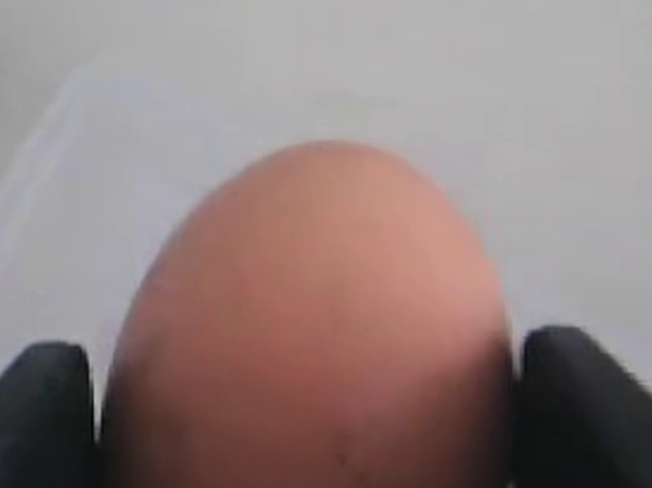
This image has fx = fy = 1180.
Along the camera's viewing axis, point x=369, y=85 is 231 mm out.
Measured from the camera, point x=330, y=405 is 105 mm away.
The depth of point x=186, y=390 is 109 mm.
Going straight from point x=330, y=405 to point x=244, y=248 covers 18 mm.
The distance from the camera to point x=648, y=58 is 215 mm.
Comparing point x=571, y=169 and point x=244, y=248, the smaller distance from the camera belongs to point x=244, y=248.
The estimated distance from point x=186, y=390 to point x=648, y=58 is 136 mm.
